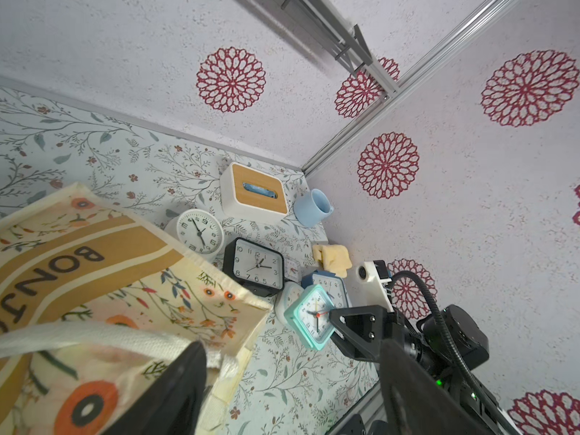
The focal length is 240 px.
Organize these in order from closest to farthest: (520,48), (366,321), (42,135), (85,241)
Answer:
(85,241) → (366,321) → (42,135) → (520,48)

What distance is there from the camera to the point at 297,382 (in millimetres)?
535

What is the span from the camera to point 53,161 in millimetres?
418

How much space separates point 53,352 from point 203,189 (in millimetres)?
464

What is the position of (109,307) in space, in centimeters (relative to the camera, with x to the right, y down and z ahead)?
(-15.3, 7.2, 21.3)

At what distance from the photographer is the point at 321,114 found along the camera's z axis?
30.45 inches

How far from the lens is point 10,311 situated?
19.4 centimetres

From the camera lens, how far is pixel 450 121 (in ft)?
2.23

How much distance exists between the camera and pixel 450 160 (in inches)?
26.66

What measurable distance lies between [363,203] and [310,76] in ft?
1.42

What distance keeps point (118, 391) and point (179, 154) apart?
1.730 feet

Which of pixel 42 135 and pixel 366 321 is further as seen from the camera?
pixel 42 135

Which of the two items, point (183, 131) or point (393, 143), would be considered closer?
point (183, 131)

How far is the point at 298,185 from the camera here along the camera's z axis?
88.0 centimetres

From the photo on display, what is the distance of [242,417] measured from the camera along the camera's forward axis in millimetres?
435

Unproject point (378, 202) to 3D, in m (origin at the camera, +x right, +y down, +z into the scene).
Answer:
(0.303, -0.047, 0.826)

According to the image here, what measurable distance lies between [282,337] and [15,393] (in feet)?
1.50

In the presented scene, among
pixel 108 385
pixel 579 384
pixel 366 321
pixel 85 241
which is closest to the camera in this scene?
pixel 108 385

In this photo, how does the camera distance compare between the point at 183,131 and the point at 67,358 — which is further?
the point at 183,131

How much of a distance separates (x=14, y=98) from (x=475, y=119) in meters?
0.99

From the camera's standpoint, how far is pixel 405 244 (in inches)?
29.79

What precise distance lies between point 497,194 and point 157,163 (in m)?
0.82

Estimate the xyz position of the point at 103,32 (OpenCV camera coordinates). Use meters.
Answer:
(-0.321, -0.301, 0.428)
